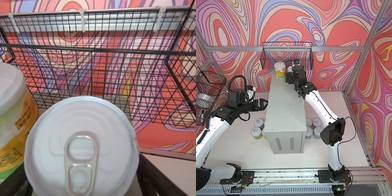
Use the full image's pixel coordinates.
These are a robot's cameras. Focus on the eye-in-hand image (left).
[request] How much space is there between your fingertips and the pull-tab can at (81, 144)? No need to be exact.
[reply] 3 centimeters
